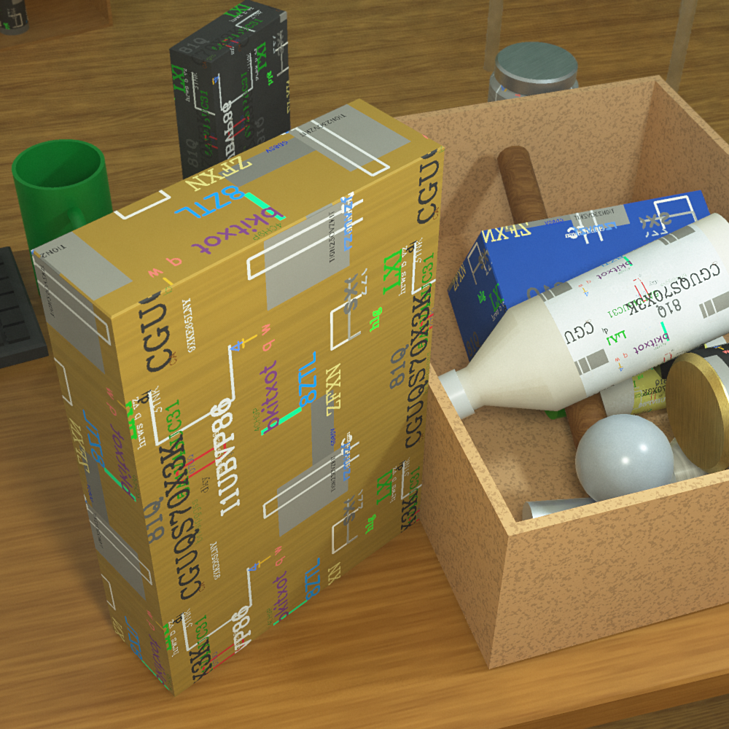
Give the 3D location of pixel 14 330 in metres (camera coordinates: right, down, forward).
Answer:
(-0.257, -0.025, 0.886)

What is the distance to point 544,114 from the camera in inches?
37.20

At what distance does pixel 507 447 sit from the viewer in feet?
2.697

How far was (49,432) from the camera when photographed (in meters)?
0.834

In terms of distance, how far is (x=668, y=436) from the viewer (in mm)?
832

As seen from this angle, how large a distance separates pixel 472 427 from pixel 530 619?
19.0 cm

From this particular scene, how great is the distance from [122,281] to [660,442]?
1.109 feet

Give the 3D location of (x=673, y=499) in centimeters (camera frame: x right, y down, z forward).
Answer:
(16.4, 7.2, 64.1)

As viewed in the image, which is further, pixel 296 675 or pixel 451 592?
pixel 451 592

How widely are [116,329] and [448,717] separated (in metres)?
0.316

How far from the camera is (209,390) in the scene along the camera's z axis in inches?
21.97

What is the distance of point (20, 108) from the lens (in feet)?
7.966

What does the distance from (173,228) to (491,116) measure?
45.5cm

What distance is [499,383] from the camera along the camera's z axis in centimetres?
71.9

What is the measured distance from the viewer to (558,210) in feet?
3.335

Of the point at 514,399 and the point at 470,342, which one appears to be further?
the point at 470,342

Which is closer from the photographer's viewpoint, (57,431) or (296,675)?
(296,675)

